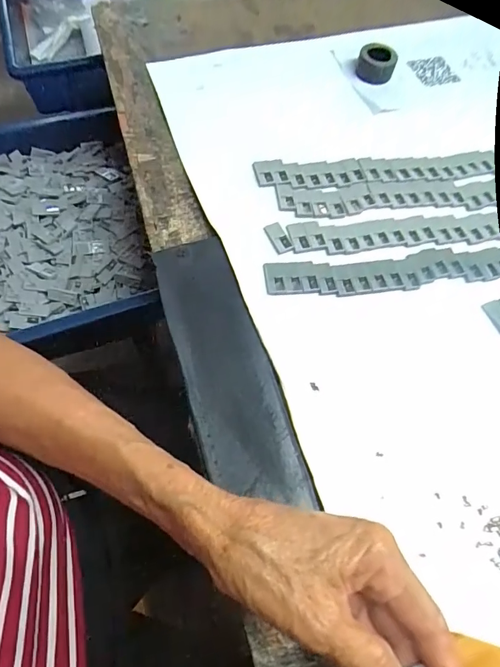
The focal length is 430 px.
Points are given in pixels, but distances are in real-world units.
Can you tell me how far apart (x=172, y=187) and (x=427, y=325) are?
0.24 meters

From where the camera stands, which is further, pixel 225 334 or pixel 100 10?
pixel 100 10

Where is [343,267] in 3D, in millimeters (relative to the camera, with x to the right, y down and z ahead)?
(74, -52, 342)

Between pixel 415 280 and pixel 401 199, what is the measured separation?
0.08m

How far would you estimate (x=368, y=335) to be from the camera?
0.32 m

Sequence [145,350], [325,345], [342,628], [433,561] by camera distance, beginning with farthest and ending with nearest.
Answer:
[145,350], [325,345], [433,561], [342,628]

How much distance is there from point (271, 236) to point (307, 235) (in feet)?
0.10

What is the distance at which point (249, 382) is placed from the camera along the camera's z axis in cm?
28.5

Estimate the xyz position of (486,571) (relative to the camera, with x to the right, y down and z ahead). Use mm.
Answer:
(138, 139, 253)

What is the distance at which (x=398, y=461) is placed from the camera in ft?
0.93

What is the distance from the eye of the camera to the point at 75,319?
0.43 m

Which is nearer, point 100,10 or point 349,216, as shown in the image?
point 349,216

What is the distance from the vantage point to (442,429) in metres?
0.29

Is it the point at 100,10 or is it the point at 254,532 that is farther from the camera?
the point at 100,10

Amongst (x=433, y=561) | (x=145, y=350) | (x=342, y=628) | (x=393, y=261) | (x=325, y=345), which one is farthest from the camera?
(x=145, y=350)

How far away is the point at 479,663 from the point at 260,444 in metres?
0.16

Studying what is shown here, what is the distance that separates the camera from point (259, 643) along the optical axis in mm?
236

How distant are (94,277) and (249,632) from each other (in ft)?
1.17

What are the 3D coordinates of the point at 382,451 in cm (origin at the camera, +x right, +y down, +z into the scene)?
(8.7, 7.7, 28.5)

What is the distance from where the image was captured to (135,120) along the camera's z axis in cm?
40.0

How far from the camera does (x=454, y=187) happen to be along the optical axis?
1.270 ft

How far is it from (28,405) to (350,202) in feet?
0.95

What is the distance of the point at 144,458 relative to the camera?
0.691ft
